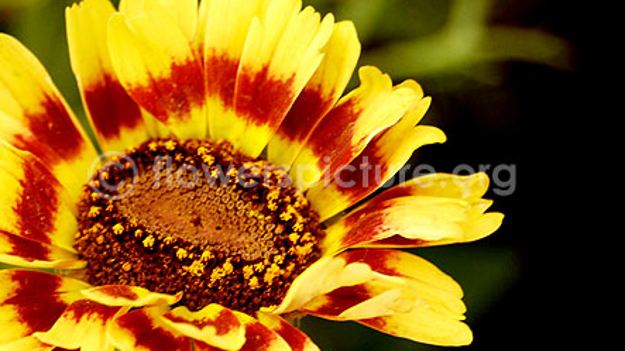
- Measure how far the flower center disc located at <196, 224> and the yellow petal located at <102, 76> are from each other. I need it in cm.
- Around 2.1 cm.
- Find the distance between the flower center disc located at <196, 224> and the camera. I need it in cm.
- About 13.7 cm from the camera.
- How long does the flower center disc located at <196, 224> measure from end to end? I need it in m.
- About 0.025 m.
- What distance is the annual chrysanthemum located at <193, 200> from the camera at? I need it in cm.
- 13.9 cm, roughly.
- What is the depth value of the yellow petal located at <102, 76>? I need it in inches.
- The camera is 5.7 in from the yellow petal located at <102, 76>.
